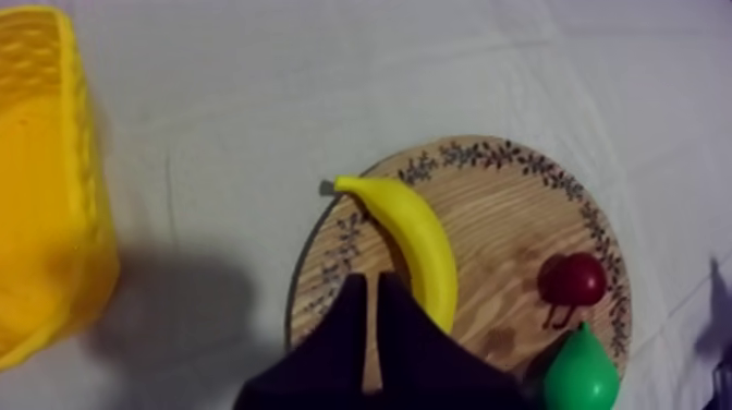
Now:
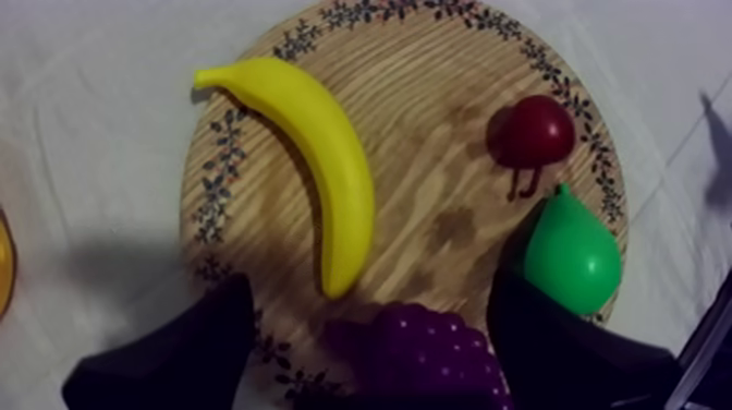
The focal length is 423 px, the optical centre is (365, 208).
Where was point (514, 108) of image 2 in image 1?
[565, 258]
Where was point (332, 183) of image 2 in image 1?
[430, 296]
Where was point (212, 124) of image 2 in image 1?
[339, 221]
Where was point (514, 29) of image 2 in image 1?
[578, 192]
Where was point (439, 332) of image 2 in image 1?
out of view
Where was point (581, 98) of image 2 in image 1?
[615, 256]
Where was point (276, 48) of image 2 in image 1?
[400, 171]
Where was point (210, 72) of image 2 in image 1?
[349, 180]
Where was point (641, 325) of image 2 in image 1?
out of view
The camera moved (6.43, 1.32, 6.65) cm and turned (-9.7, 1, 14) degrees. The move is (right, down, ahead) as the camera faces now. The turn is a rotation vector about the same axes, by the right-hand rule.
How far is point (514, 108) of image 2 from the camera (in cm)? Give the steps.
Match in image 1: (565, 258)
Lens distortion: too large to triangulate
Depth ≈ 26.5 cm
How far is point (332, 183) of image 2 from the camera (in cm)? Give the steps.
Match in image 1: (430, 296)
Lens distortion: small
Without the rotation = (430, 296) rotated by (9.7, -1, -14) degrees = (432, 207)
Shift in x = 432 - 332 = 100 px
Pixels from centre = 432 - 365 = 67 px
Depth = (focal length * move right - pixels from centre * move ahead) / shift = (423 * 6.43 - 67 * 6.65) / 100 = (2719.89 - 445.55) / 100 = 2274.34 / 100 = 22.7 cm
